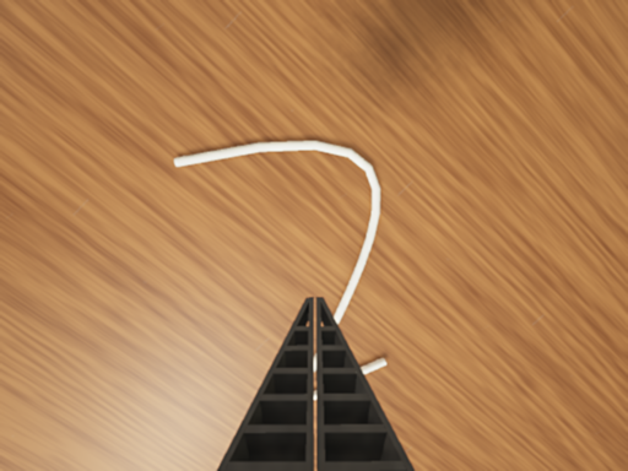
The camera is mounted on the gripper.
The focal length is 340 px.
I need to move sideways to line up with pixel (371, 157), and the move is 41 mm right.
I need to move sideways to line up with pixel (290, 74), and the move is 16 mm left.
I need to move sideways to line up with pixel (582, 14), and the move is 188 mm right.
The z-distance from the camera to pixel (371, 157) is 242 mm.
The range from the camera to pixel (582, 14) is 236 mm.
